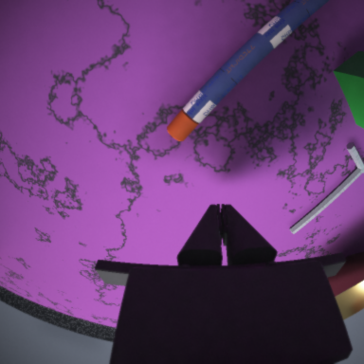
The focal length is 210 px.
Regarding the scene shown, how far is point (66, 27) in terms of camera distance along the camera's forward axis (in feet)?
0.26

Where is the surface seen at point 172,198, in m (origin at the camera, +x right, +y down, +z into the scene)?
(-0.006, 0.011, 0.141)

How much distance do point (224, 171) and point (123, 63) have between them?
3.42 inches

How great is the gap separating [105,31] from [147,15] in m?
0.02

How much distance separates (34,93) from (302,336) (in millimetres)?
175

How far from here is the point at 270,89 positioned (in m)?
0.10

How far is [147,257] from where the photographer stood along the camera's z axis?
0.586ft

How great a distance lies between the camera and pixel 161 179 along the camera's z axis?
0.13 meters

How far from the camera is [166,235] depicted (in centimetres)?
16.1

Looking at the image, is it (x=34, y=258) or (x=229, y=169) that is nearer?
(x=229, y=169)

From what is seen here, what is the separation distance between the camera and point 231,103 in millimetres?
105

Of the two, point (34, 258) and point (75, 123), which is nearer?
point (75, 123)

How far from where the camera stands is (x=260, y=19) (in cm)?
7.7

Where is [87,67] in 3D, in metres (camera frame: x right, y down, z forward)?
(-0.053, -0.062, 0.094)

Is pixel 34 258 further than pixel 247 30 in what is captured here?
Yes

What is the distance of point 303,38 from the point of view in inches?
3.13

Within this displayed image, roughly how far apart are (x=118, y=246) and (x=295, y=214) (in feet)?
0.50
